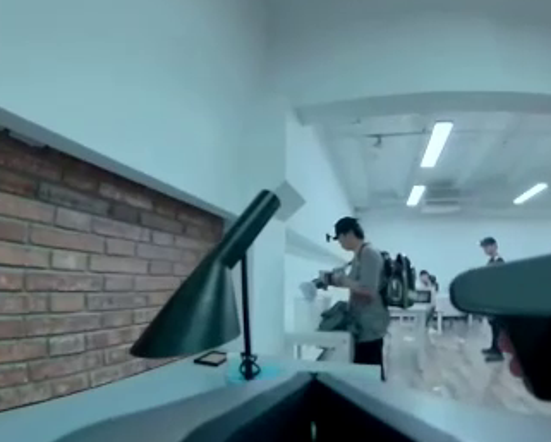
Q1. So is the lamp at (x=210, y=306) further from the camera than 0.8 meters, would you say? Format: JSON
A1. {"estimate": false}

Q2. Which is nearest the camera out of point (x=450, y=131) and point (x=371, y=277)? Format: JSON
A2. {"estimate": "point (x=371, y=277)"}

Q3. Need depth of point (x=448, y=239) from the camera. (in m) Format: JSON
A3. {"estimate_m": 4.3}

